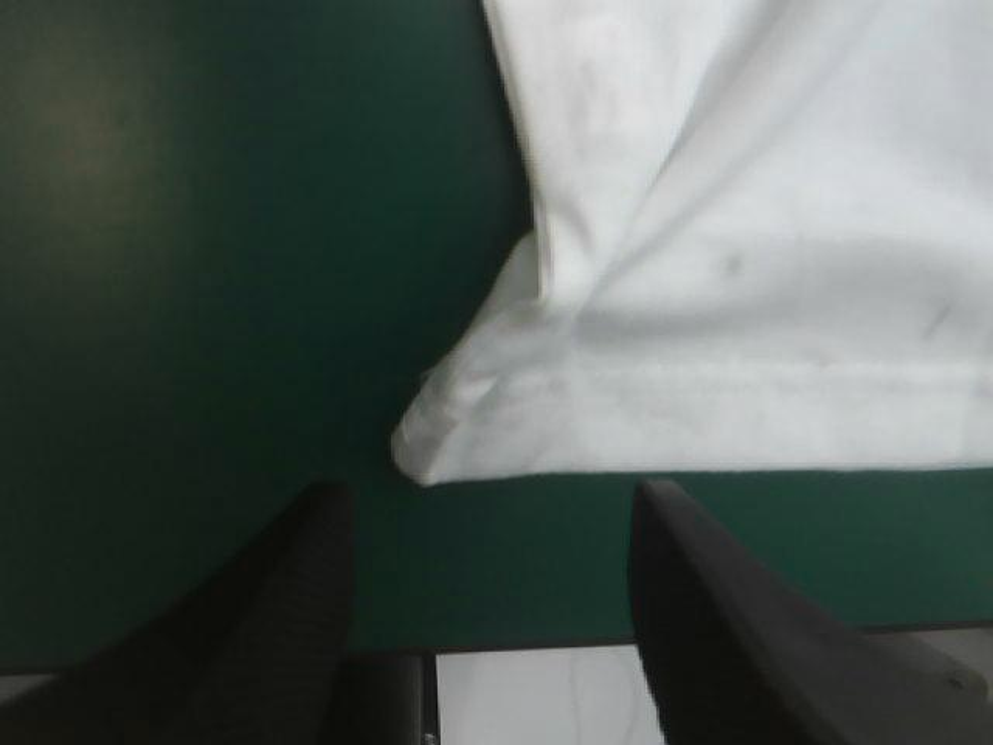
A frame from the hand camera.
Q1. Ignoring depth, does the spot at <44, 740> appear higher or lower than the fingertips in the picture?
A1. The spot at <44, 740> is lower in the picture.

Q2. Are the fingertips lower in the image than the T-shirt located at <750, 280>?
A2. Yes.

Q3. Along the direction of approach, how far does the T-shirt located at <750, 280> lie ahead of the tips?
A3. It's 0.041 m.

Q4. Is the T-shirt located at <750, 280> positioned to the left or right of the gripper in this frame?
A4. Easy: right.

